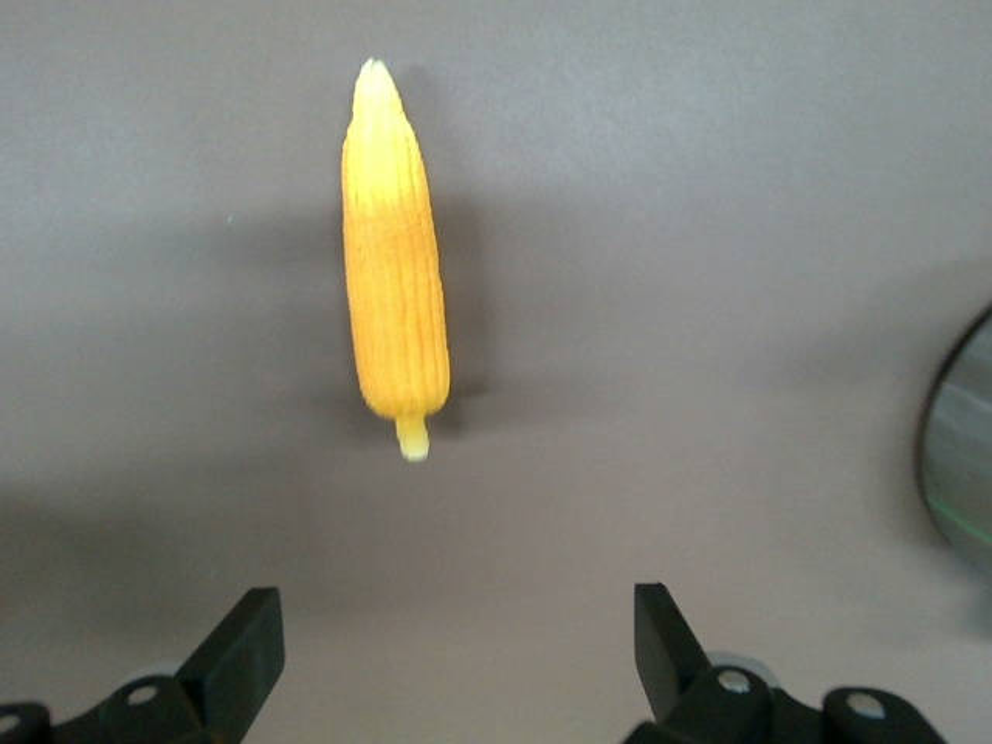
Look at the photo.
Operator: I'd like to know the width of the corn.
a. 8 cm b. 5 cm
Robot: b
Operator: Looking at this picture, how long is the corn?
a. 21 cm b. 90 cm c. 44 cm
Robot: a
Operator: Report the depth value at the corn.
a. 9 cm b. 13 cm c. 20 cm d. 29 cm
Robot: d
